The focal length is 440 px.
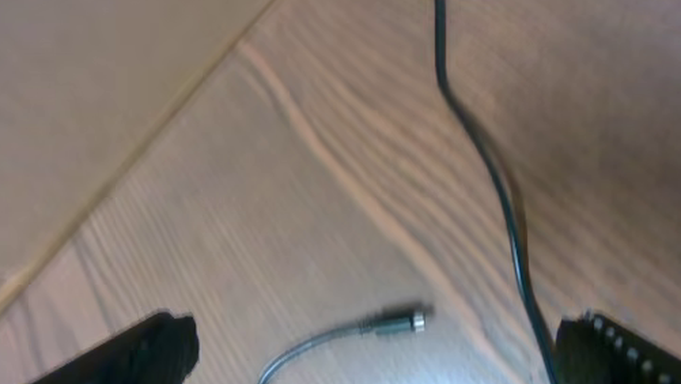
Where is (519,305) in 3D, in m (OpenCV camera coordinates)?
(0.084, 0.053, 0.200)

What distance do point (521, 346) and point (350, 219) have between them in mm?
110

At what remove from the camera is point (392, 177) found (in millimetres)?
245

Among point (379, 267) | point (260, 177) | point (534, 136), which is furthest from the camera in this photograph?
point (260, 177)

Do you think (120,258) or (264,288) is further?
(120,258)

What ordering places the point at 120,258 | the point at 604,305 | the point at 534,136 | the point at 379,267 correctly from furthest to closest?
the point at 120,258 → the point at 379,267 → the point at 534,136 → the point at 604,305

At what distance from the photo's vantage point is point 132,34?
0.29 meters

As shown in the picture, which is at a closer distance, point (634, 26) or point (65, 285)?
point (634, 26)

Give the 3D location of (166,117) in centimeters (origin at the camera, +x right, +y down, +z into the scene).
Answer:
(-12.9, -5.6, 34.1)

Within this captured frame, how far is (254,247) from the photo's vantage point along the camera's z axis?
0.913 feet

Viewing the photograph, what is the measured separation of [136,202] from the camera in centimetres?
33.8

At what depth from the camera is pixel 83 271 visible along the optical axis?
34.6 cm

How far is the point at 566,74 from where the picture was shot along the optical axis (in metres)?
0.21

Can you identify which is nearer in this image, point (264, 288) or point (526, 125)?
point (526, 125)

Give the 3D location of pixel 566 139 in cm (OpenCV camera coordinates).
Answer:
(11.0, -2.6, 20.6)

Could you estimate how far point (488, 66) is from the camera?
9.18 inches

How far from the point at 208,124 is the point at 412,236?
6.87 inches

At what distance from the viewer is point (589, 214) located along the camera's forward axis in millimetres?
194

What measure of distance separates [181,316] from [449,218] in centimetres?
18.3

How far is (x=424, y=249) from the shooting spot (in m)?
0.23

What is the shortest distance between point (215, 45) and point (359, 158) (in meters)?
0.15

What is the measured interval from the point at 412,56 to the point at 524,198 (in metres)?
0.11

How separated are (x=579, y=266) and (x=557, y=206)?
29 mm
